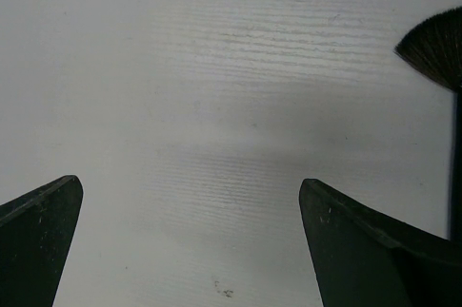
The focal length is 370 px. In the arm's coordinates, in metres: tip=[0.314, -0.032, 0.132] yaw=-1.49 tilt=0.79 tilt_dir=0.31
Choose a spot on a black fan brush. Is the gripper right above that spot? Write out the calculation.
Black fan brush: pixel (460, 47)
Going straight down, the gripper lands at: (234, 148)
Gap right in the picture ≈ 0.133 m
Gap up in the picture ≈ 0.066 m
Picture right, in the arm's axes = (cos(yaw), sin(yaw)) = (cos(-1.49), sin(-1.49)) = (0.081, -0.997)
Picture up, in the arm's axes = (-sin(yaw), cos(yaw)) = (0.997, 0.081)
Move = gap right × picture right + gap up × picture up = 0.133 × (0.081, -0.997) + 0.066 × (0.997, 0.081) = (0.077, -0.127) m
Target = tip + move = (0.314, -0.032) + (0.077, -0.127) = (0.391, -0.159) m
Length of the move = √(0.077² + (-0.127)²) = 0.149 m
Lined up (within 0.02 m)? 0.149 ≥ 0.02, so no
